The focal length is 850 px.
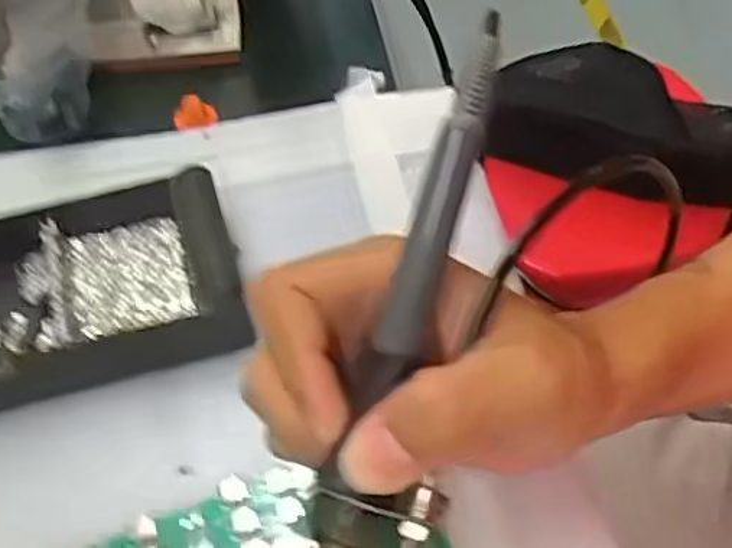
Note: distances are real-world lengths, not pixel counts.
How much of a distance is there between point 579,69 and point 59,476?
2.067 feet

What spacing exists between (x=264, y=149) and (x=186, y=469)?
0.155 m

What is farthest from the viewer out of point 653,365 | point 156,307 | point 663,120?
point 663,120

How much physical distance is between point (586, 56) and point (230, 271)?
0.578 metres

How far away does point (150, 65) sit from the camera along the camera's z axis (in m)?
0.442

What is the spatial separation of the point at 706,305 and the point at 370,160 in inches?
6.14

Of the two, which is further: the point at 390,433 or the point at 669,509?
the point at 669,509

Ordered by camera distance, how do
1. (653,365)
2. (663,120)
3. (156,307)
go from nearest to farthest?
(653,365) → (156,307) → (663,120)

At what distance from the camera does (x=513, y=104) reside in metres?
0.740

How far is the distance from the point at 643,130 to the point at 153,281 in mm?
551

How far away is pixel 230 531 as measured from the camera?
28.1cm

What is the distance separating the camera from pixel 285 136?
1.290 feet

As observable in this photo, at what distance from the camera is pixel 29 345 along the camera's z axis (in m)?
0.320

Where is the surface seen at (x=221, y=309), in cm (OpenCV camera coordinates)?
(-5.2, 1.3, 30.2)

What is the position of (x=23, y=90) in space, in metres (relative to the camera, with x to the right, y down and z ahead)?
(-0.156, -0.084, 0.381)

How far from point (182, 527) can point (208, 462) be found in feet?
0.081

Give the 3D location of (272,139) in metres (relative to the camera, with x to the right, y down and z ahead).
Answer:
(-0.043, -0.062, 0.392)

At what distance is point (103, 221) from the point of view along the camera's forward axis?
35.0 cm

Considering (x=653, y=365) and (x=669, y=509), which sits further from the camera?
(x=669, y=509)

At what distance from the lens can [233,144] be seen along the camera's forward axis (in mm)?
390

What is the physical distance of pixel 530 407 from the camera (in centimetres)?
21.8

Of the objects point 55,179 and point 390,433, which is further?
point 55,179

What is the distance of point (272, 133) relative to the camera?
15.53 inches
